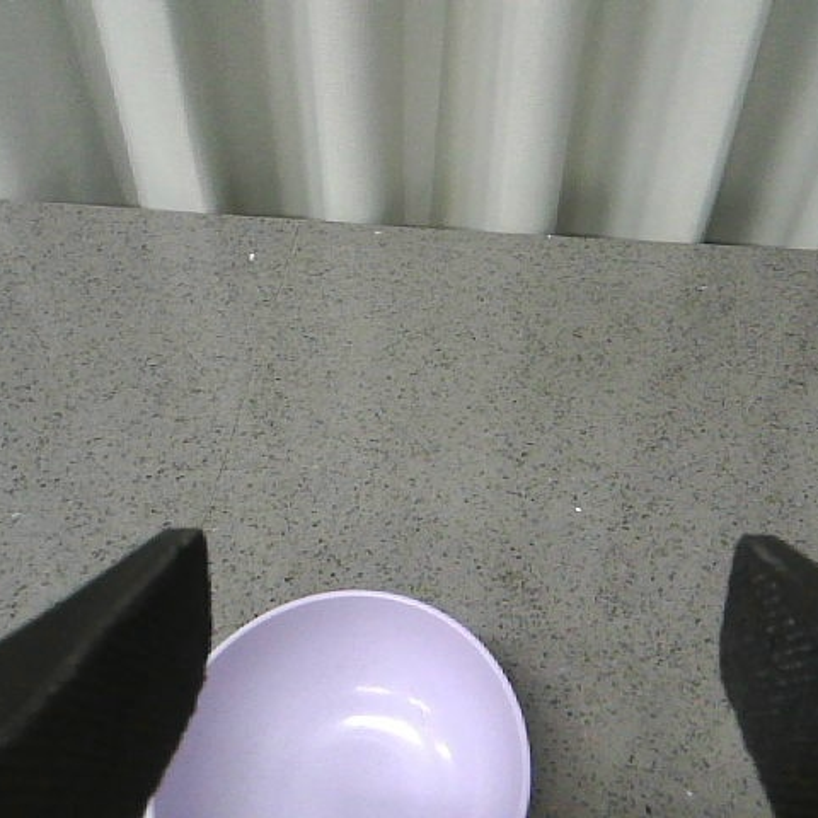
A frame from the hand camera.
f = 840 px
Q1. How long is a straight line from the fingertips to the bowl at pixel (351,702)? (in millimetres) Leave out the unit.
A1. 268

